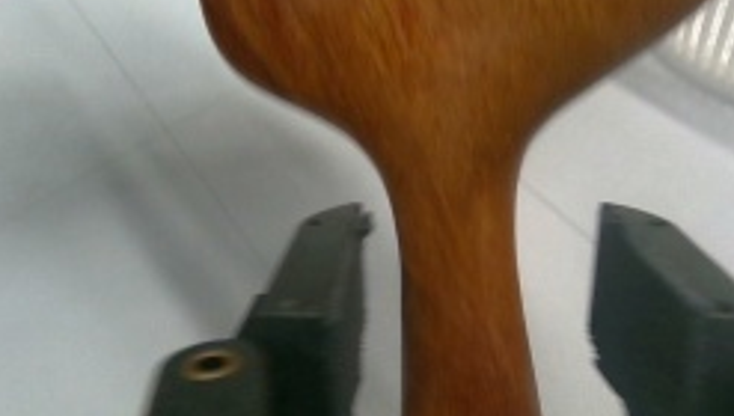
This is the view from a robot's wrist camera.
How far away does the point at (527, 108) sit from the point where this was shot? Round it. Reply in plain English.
Judging by eye, the point at (527, 108) is 4 in from the camera.

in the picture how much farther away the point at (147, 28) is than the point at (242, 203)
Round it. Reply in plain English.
Compared with the point at (242, 203), the point at (147, 28) is farther from the lens by 3 in.

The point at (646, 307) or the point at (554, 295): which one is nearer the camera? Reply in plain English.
In the comparison between the point at (646, 307) and the point at (554, 295), the closer to the camera is the point at (646, 307).

